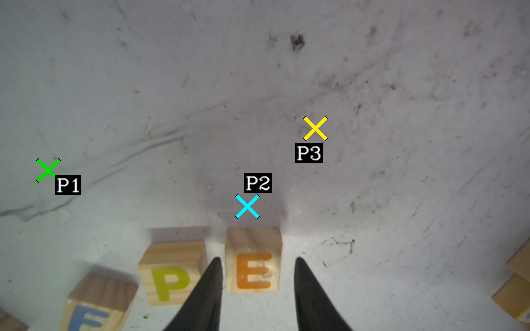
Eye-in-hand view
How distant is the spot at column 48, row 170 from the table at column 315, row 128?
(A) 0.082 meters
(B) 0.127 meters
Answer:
(B) 0.127 meters
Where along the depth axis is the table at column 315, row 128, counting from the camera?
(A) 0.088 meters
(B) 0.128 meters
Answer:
(A) 0.088 meters
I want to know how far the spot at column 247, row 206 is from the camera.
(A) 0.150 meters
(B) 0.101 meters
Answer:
(B) 0.101 meters
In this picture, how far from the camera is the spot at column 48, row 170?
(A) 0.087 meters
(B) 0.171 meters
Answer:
(A) 0.087 meters
